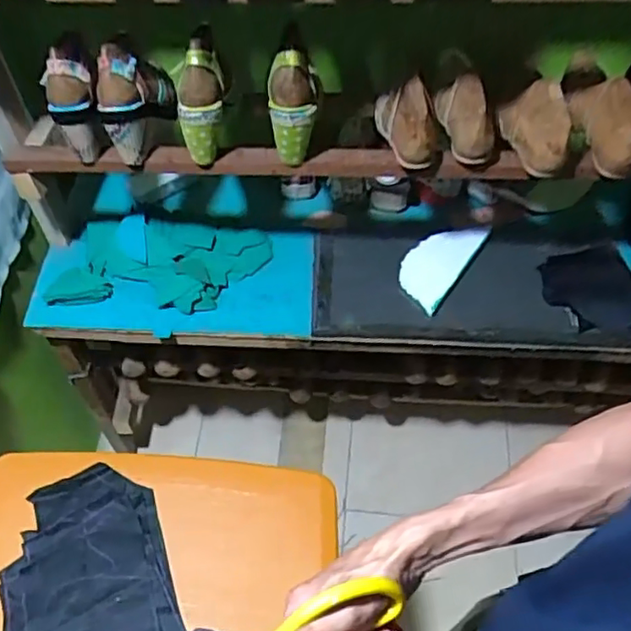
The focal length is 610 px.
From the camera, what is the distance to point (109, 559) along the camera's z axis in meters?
0.687

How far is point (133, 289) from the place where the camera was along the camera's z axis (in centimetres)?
110.0

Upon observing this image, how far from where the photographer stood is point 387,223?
1237mm

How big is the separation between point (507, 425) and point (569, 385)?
0.384 meters

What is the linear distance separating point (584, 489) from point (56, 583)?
583mm

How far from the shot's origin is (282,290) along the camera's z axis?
1143 millimetres

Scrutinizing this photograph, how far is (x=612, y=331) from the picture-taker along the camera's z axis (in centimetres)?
107.3

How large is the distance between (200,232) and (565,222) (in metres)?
0.703

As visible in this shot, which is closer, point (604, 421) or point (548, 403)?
point (604, 421)

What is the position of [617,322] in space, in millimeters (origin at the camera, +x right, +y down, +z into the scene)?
(499, 22, 1077)

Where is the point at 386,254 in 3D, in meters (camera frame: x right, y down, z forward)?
(0.128, -0.105, 1.193)

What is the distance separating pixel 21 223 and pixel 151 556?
29.19 inches

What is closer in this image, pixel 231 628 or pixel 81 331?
pixel 231 628

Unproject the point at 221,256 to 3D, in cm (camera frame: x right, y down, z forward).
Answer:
(-18.1, -10.1, 115.4)

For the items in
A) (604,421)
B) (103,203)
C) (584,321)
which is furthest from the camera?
(103,203)

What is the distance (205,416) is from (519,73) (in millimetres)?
1090

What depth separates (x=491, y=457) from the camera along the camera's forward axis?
5.293 feet

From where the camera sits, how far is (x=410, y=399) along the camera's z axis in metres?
1.489

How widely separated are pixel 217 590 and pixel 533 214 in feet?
3.089

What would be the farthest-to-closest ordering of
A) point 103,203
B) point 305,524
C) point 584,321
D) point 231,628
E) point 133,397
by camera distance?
point 133,397
point 103,203
point 584,321
point 305,524
point 231,628

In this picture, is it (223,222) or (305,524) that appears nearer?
(305,524)

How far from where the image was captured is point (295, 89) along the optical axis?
0.850 meters

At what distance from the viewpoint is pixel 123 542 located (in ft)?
2.305
